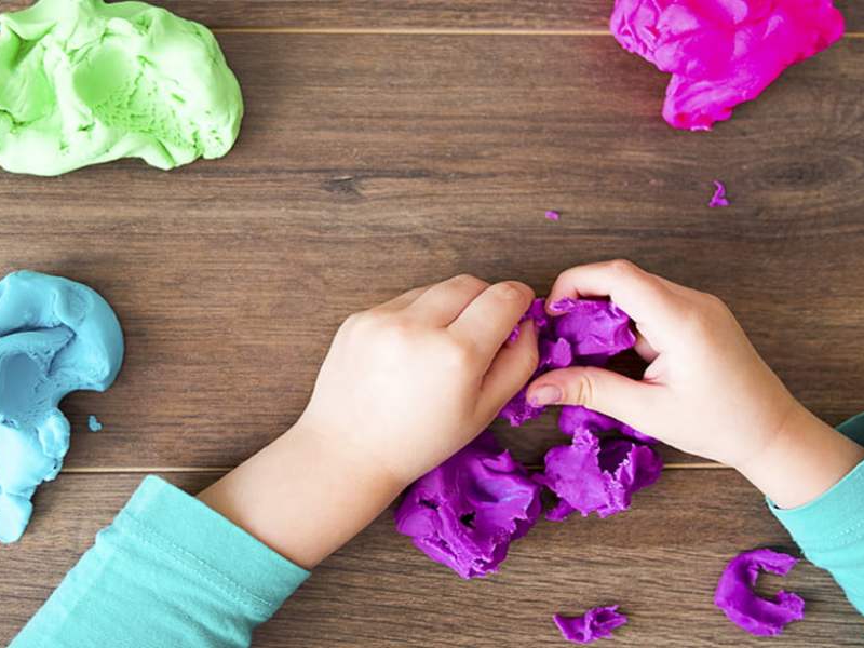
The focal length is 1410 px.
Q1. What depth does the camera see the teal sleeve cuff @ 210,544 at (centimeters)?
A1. Close to 51.5 cm.

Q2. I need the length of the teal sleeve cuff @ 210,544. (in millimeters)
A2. It measures roughly 68 mm.

